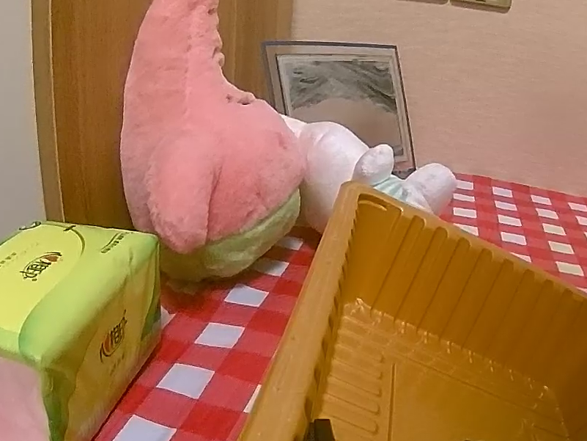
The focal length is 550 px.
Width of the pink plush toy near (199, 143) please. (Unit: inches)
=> About 4.5 in.
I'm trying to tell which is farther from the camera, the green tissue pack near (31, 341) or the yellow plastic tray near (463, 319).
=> The yellow plastic tray sits farther back.
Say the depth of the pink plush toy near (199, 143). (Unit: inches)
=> About 13.5 in.
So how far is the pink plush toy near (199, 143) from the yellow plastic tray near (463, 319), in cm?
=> The distance is about 20.0 cm.
